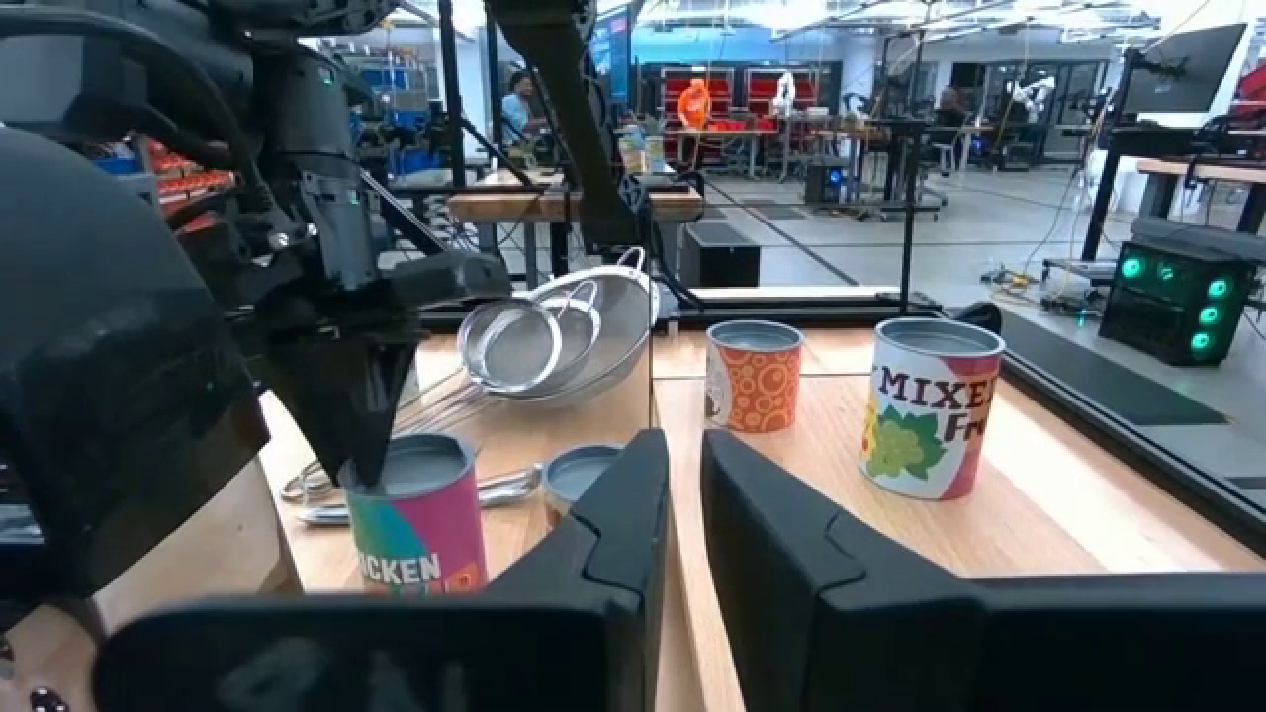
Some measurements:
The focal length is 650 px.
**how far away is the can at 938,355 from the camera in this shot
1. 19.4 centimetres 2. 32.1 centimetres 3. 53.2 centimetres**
2. 32.1 centimetres

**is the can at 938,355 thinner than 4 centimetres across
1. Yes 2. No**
2. No

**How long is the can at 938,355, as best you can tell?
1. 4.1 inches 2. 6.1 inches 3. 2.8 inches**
1. 4.1 inches

